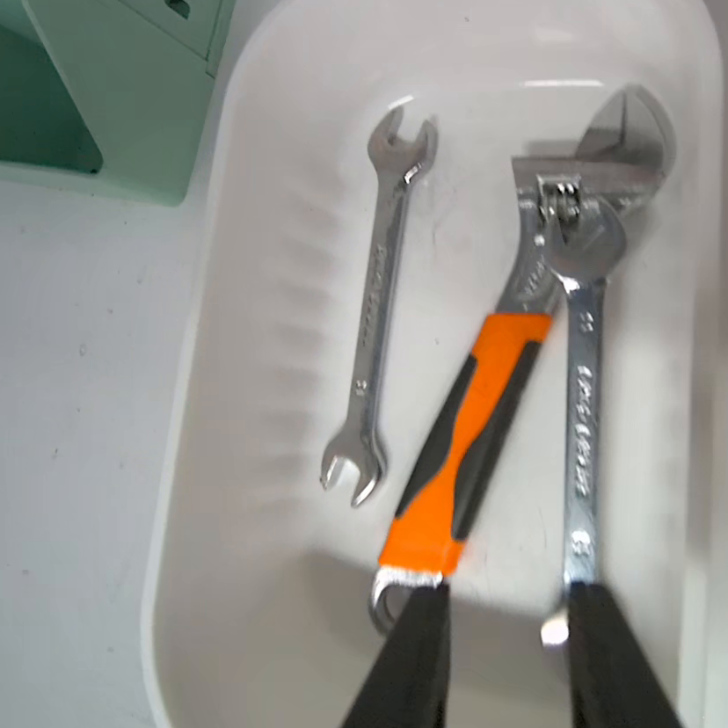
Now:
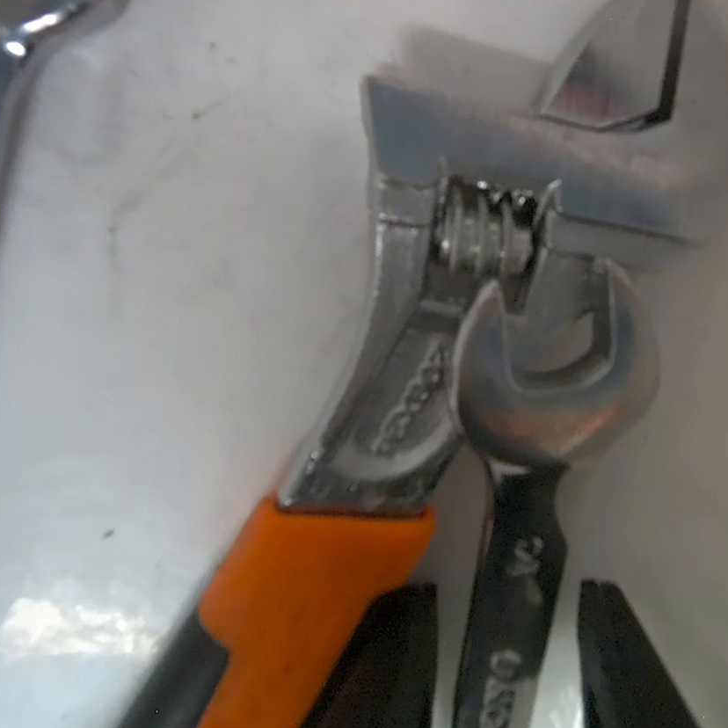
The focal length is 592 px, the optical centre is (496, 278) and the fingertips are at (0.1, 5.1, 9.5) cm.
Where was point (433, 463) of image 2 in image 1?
[547, 292]
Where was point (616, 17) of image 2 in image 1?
[601, 113]
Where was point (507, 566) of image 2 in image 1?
[579, 326]
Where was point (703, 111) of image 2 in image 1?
[631, 131]
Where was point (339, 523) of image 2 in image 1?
[513, 316]
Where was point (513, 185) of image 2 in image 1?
[566, 182]
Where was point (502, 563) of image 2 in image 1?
[576, 325]
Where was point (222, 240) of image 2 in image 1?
[466, 229]
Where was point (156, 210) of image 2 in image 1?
[446, 224]
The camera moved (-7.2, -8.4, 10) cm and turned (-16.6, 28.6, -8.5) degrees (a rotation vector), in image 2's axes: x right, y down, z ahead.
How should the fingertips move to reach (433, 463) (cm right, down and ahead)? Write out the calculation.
Match in image 1: (547, 292)
Lens distortion: small
With the camera's turn undone = (547, 292) rotated by (16.6, -28.6, 8.5) degrees = (243, 91)
Shift in y = 91 − 463 = -372 px
Pixels from centre = 91 − 278 = -187 px
Depth = (focal length × move down − pixels from centre × move ahead) / shift = (592 × (-8.4) − (-187) × 10) / (-372) = (-4972.8 − (-1870)) / (-372) = -3102.8 / (-372) = 8.3 cm
Right of the camera ≈ -0.9 cm
Down from the camera ≈ 2.4 cm
Offset = (right, down, depth) − fingertips = (-0.9, 2.4, 8.3) − (0.1, 5.1, 9.5) = (-1.0, -2.7, -1.2) cm
Would the fingertips close on that exact spot? no
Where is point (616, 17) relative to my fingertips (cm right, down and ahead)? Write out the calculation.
Match in image 1: (601, 113)
Lens distortion: small
With the camera's turn undone = (601, 113) rotated by (16.6, -28.6, 8.5) degrees = (333, -108)
Shift in x = 333 − 616 = -283 px
Pixels from centre = 333 − 496 = -163 px
Depth = (focal length × move right − pixels from centre × move ahead) / shift = (592 × (-7.2) − (-163) × 10) / (-283) = (-4262.4 − (-1630)) / (-283) = -2632.4 / (-283) = 9.3 cm
Right of the camera ≈ 1.9 cm
Down from the camera ≈ -3.8 cm
Offset = (right, down, depth) − fingertips = (1.9, -3.8, 9.3) − (0.1, 5.1, 9.5) = (1.8, -8.9, -0.2) cm
Would the fingertips close on that exact spot? no
